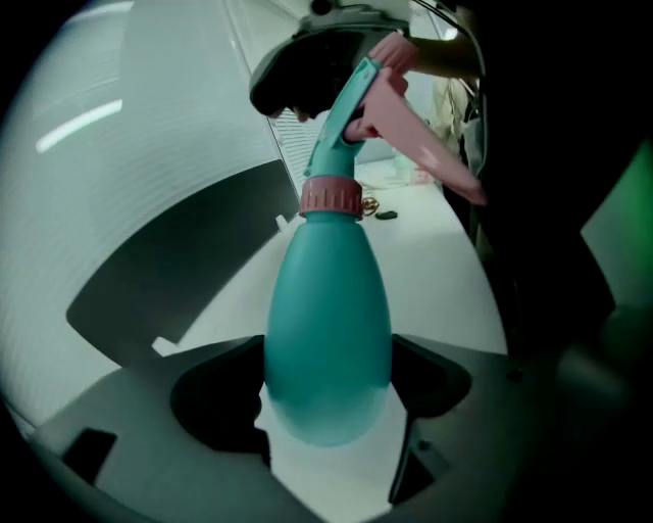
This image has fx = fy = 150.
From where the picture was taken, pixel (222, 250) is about 385 mm away.
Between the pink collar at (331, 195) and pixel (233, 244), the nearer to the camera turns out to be the pink collar at (331, 195).
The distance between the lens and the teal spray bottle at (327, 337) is 67 mm.
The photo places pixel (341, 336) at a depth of 67 mm.
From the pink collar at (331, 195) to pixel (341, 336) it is 64 mm.
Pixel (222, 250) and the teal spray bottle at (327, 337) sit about 436 mm from each other.
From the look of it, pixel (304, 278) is 71 mm from the camera.
